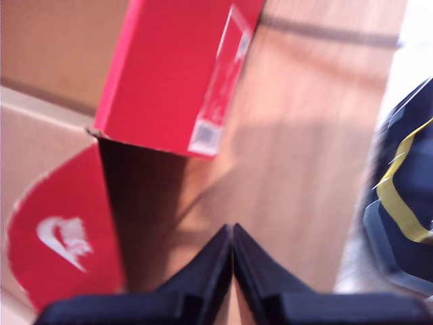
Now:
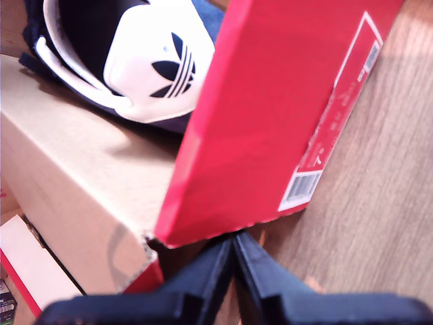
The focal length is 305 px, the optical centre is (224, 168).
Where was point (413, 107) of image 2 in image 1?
[267, 95]
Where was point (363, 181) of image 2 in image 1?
[242, 150]
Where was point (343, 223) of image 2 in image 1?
[231, 183]
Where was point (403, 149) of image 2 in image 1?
[265, 124]
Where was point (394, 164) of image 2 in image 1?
[260, 135]
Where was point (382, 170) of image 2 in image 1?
[253, 140]
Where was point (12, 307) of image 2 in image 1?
out of view
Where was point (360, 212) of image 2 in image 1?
[242, 172]
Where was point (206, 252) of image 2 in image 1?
on the gripper
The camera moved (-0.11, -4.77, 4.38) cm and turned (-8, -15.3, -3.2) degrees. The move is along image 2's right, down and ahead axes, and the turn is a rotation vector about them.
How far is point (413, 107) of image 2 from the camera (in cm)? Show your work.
Match in image 1: (267, 95)
Lens distortion: small
Without the rotation = (267, 95) rotated by (8, 15.3, 3.2) degrees = (366, 45)
Parallax in y = 45 - 107 = -62 px
Pixels from centre = 45 - 168 = -123 px
Depth = (focal length * move down - pixels from centre * move ahead) / parallax = (305 * (-4.77) - (-123) * 4.38) / (-62) = (-1454.85 - (-538.74)) / (-62) = -916.11 / (-62) = 14.8 cm
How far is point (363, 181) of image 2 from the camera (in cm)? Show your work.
Match in image 1: (242, 150)
Lens distortion: small
Without the rotation = (242, 150) rotated by (8, 15.3, 3.2) degrees = (331, 108)
Parallax in y = 108 - 181 = -73 px
Pixels from centre = 108 - 168 = -60 px
Depth = (focal length * move down - pixels from centre * move ahead) / parallax = (305 * (-4.77) - (-60) * 4.38) / (-73) = (-1454.85 - (-262.8)) / (-73) = -1192.05 / (-73) = 16.3 cm
